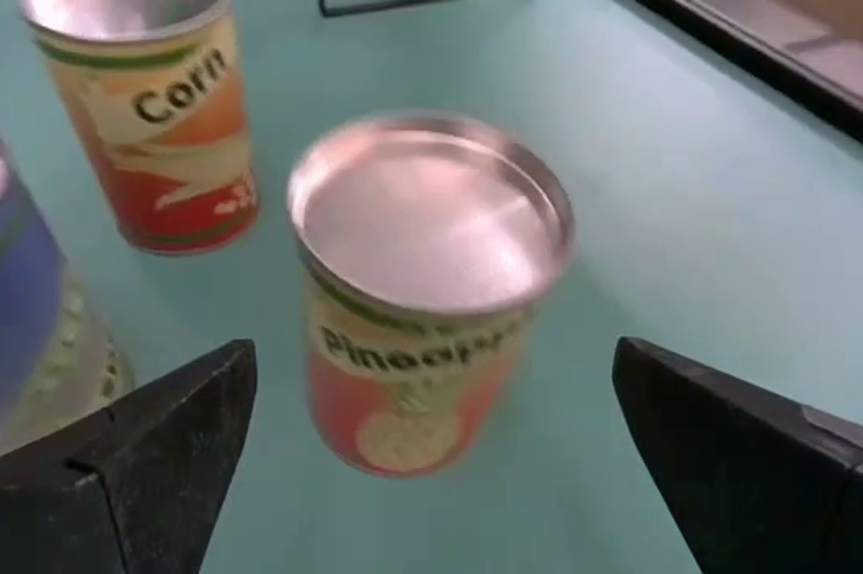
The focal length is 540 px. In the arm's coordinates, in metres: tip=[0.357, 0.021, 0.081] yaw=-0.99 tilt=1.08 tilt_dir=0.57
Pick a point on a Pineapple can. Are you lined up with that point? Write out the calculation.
Pineapple can: pixel (426, 281)
Spot straight below the gripper: (422, 511)
Gap right in the image ≈ -0.005 m
Gap up in the image ≈ 0.016 m
Image right, in the arm's axes = (cos(yaw), sin(yaw)) = (cos(-0.99), sin(-0.99)) = (0.549, -0.836)
Image up, in the arm's axes = (-sin(yaw), cos(yaw)) = (0.836, 0.549)
Move = gap right × image right + gap up × image up = -0.005 × (0.549, -0.836) + 0.016 × (0.836, 0.549) = (0.011, 0.013) m
Goal = tip + move = (0.357, 0.021) + (0.011, 0.013) = (0.368, 0.034) m
Distance to move = √(0.011² + 0.013²) = 0.017 m
Lined up (within 0.02 m)? 0.017 < 0.02, so yes
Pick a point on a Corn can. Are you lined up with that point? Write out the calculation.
Corn can: pixel (149, 101)
Spot straight below the gripper: (422, 511)
Gap right in the image ≈ -0.093 m
Gap up in the image ≈ 0.101 m
Image right, in the arm's axes = (cos(yaw), sin(yaw)) = (cos(-0.99), sin(-0.99)) = (0.549, -0.836)
Image up, in the arm's axes = (-sin(yaw), cos(yaw)) = (0.836, 0.549)
Move = gap right × image right + gap up × image up = -0.093 × (0.549, -0.836) + 0.101 × (0.836, 0.549) = (0.033, 0.133) m
Goal = tip + move = (0.357, 0.021) + (0.033, 0.133) = (0.390, 0.154) m
Distance to move = √(0.033² + 0.133²) = 0.137 m
Lined up (within 0.02 m)? 0.137 ≥ 0.02, so no
